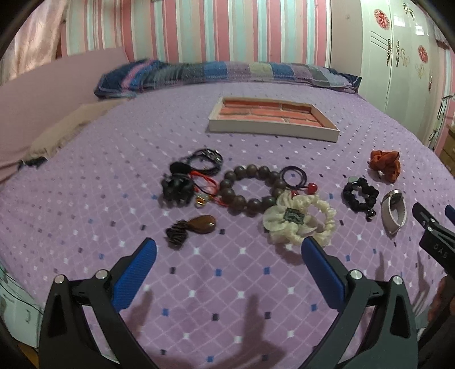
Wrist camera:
Reading the objects left to right like words in a sentence, does the cream scrunchie come after or before the brown pendant? after
If the arm is centered on the cream scrunchie and needs to be centered on the brown pendant, does it move left or right in the camera view? left
Holding which one near the lens would still let the robot see more of the scene, the cream scrunchie or the brown pendant? the brown pendant
Placing ten identical items end to end, which would make the shorter row: ten of the cream scrunchie or the brown pendant? the brown pendant
